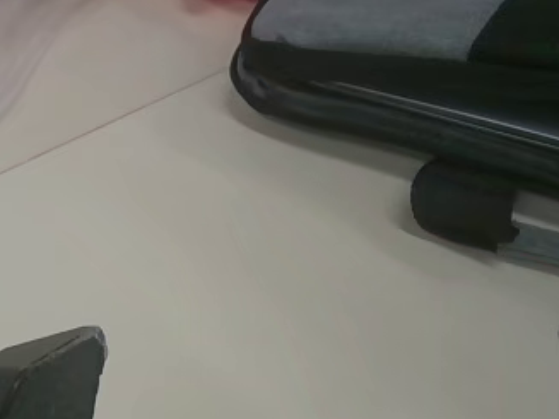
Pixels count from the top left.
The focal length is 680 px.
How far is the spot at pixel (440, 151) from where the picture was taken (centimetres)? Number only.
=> 25.2
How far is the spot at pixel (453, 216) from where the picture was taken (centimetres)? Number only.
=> 23.4
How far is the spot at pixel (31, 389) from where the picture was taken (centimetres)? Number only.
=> 7.2
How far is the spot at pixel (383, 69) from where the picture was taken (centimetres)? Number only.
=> 25.5
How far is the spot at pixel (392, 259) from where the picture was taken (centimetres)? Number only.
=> 23.1
